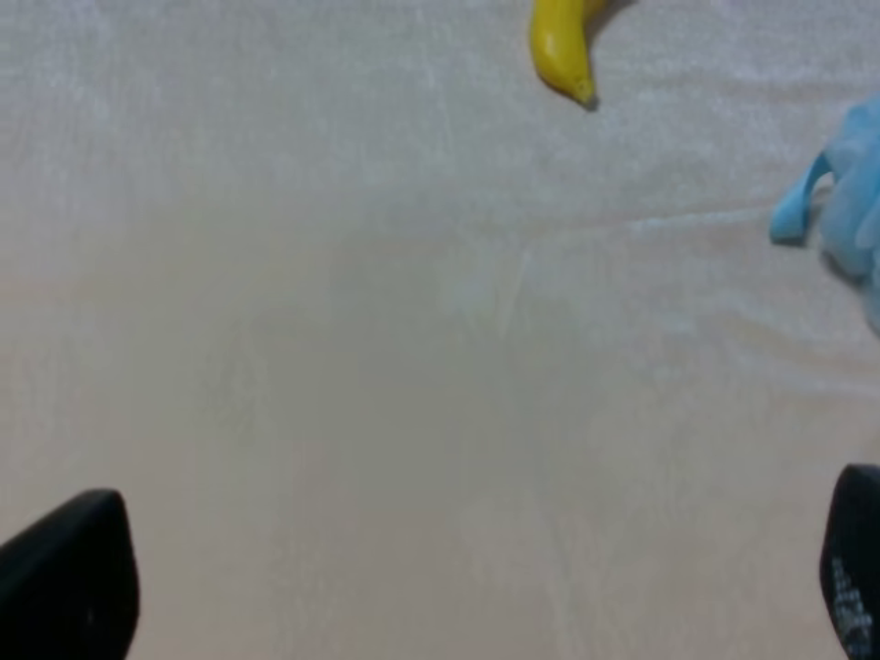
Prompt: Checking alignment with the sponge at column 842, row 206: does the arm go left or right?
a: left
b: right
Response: b

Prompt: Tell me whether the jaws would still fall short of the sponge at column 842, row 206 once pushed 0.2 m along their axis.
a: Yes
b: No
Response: a

